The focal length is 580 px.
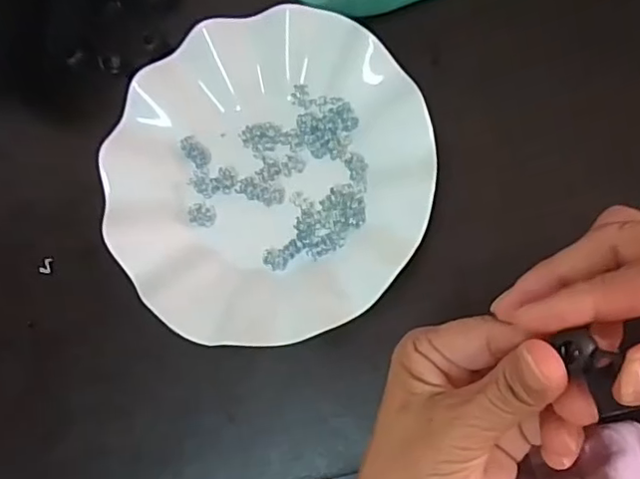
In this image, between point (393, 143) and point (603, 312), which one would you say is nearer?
point (603, 312)

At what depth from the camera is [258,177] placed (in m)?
0.348

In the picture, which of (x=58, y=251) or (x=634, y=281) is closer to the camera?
(x=634, y=281)

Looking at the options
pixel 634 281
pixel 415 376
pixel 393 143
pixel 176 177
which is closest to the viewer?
pixel 634 281

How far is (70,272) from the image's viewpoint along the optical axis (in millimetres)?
374

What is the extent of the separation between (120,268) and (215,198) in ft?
0.218

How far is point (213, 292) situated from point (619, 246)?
8.29 inches

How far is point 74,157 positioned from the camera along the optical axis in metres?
0.386

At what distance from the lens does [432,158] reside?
0.314m

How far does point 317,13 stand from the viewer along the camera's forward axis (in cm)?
34.3

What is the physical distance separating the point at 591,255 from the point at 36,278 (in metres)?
0.315

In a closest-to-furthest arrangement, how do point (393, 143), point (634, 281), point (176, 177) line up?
1. point (634, 281)
2. point (393, 143)
3. point (176, 177)

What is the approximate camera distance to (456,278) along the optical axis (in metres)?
0.334

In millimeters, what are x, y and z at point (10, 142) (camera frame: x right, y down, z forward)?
(-189, -57, 384)

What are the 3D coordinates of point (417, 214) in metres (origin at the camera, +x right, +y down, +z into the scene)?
(0.052, -0.013, 0.310)

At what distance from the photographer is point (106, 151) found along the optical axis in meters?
0.354

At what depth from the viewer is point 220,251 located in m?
0.341

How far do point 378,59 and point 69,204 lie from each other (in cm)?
21.0

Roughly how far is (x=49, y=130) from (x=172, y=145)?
0.086 metres

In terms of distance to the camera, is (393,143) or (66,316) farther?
(66,316)

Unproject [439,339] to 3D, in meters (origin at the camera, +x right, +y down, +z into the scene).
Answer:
(0.049, 0.041, 0.233)

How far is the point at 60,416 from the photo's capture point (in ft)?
1.155

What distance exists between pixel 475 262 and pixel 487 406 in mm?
148
